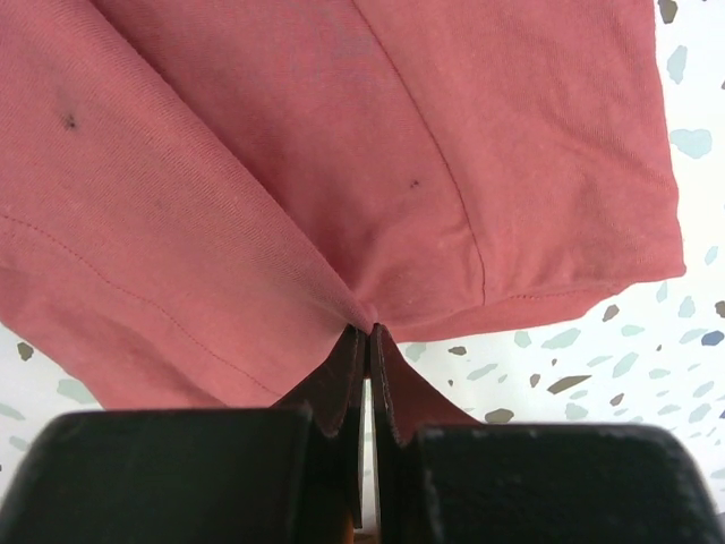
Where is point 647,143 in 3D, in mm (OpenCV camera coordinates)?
(115, -57, 184)

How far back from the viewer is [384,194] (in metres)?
0.177

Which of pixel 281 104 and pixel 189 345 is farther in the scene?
pixel 189 345

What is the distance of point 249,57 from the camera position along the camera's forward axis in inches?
5.62

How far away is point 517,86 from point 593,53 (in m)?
0.030

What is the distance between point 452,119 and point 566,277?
9.0 centimetres

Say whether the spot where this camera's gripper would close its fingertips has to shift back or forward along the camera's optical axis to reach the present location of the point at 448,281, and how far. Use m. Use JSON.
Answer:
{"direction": "forward", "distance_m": 0.049}

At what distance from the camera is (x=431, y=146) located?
170mm

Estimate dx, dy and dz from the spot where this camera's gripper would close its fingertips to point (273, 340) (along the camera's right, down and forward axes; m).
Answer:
(-0.041, 0.009, 0.044)

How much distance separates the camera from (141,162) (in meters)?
0.143

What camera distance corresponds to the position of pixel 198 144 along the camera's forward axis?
5.34 inches

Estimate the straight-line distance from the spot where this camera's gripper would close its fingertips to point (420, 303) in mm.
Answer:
57

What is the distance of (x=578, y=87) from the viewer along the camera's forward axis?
0.550ft

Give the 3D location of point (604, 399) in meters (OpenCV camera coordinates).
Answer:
(0.147, 0.076, 0.279)

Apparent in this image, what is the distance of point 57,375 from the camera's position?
201 mm

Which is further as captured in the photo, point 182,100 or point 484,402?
point 484,402

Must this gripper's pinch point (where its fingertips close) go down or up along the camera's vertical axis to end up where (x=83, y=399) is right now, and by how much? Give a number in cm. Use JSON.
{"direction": "down", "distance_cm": 4.0}

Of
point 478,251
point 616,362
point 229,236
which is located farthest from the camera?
point 616,362

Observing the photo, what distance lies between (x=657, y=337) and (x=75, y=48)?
0.975 ft

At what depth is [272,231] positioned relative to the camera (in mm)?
150

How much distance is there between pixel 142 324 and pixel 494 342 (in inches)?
6.69

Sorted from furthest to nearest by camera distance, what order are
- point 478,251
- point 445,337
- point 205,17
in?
1. point 445,337
2. point 478,251
3. point 205,17

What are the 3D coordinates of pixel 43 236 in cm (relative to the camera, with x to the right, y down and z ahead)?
(-12.1, -1.6, 16.2)

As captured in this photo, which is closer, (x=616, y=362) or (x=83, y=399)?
(x=83, y=399)

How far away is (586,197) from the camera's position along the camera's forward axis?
19.1 centimetres

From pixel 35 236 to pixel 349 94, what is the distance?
0.414 feet

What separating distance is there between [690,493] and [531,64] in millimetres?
164
